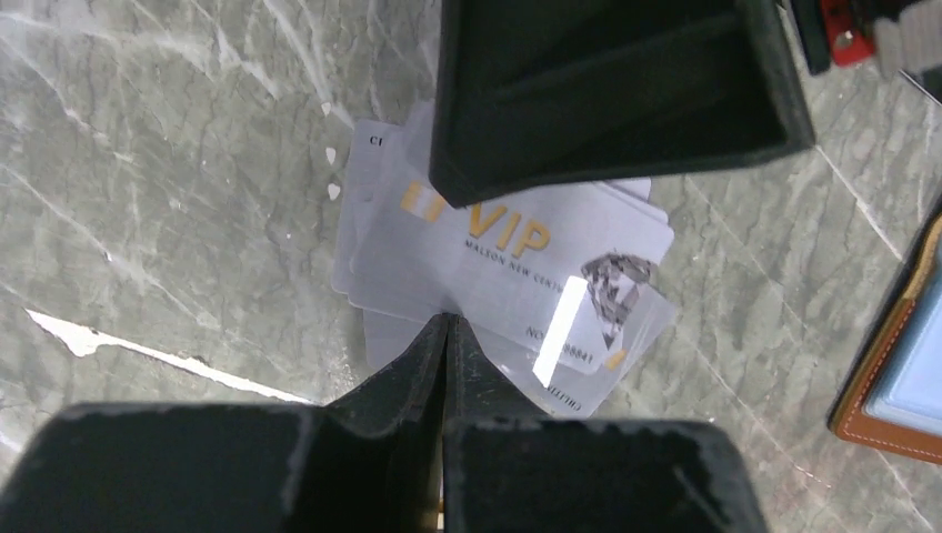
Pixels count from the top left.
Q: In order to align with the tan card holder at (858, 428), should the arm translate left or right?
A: Right.
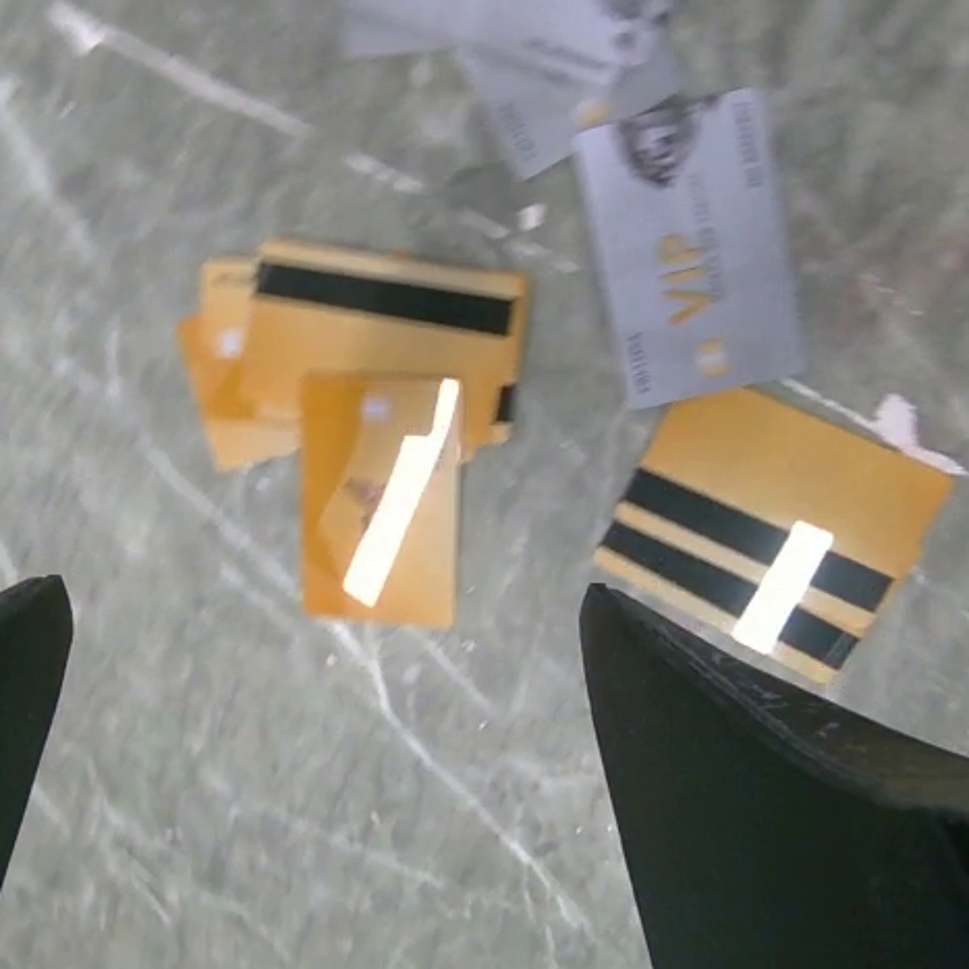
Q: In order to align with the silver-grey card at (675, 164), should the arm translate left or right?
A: Right.
